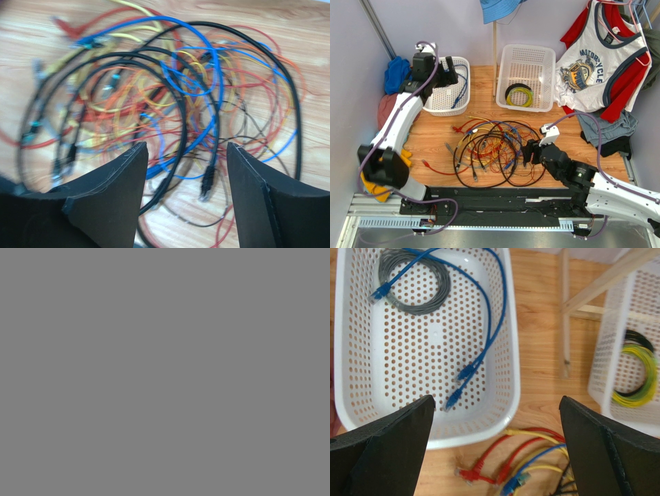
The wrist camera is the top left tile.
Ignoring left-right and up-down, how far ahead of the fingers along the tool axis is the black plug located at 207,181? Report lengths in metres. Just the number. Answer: 0.033
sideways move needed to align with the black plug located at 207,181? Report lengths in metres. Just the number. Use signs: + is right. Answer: 0.025
